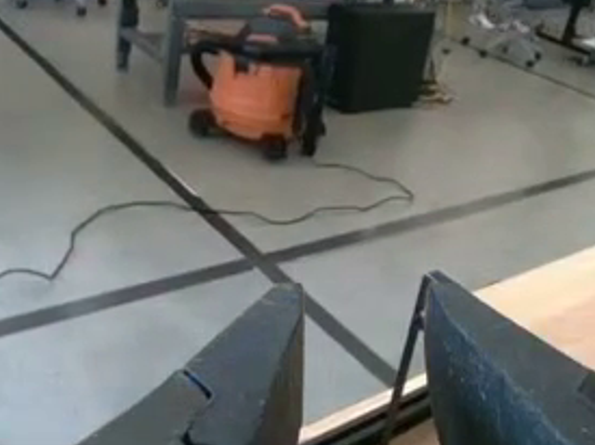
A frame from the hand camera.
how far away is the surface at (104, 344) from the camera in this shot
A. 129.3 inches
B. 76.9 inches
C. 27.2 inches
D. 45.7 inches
B.
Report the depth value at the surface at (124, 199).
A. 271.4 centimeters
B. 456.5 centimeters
A.
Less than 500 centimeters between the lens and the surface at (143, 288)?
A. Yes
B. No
A.
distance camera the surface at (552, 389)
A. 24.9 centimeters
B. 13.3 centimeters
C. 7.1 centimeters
C.
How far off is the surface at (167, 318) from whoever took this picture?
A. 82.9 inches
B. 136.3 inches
A.
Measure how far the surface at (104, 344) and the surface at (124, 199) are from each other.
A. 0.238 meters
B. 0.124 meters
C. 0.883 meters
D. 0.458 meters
C.
